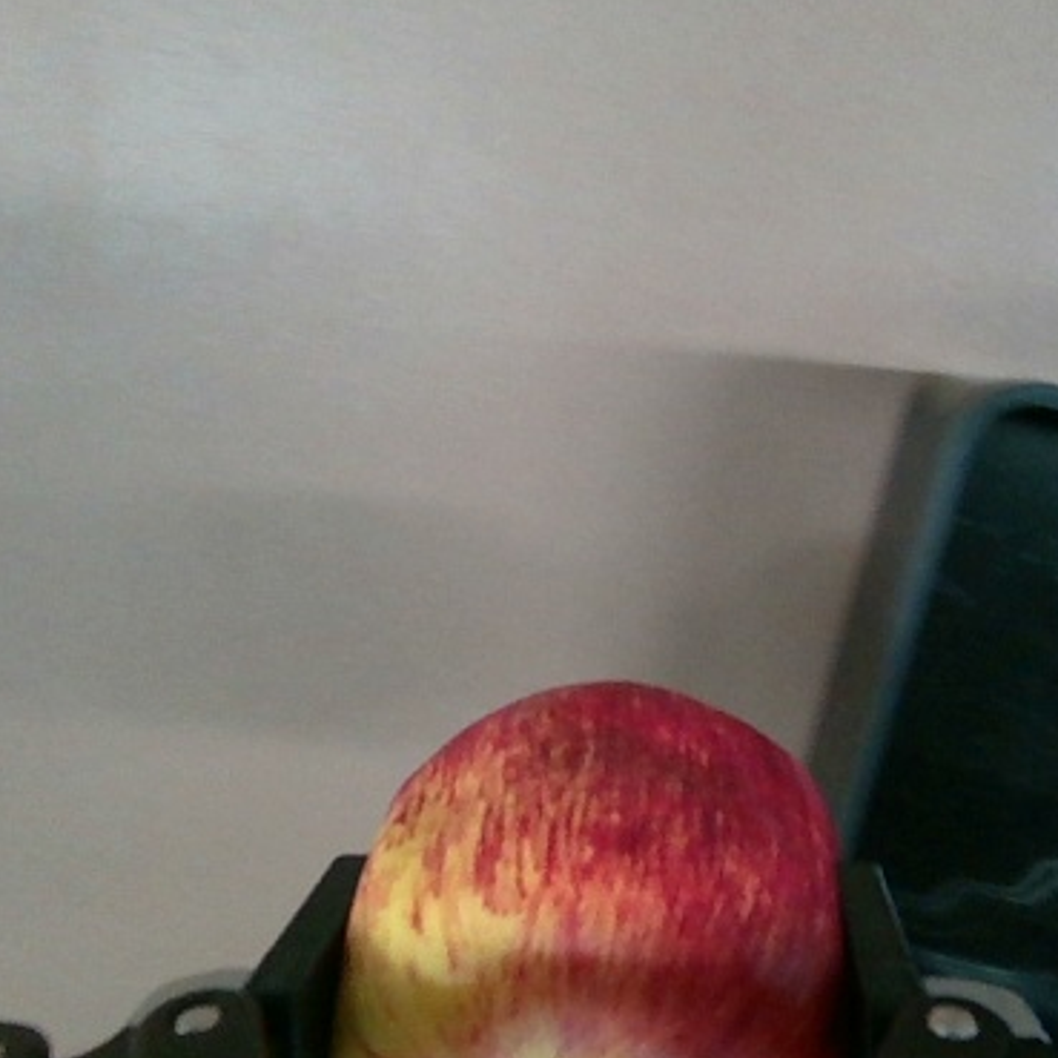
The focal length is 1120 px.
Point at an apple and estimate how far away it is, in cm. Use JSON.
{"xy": [592, 990], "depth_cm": 11.4}
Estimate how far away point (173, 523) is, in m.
0.321
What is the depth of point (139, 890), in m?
0.352
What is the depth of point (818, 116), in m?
0.282
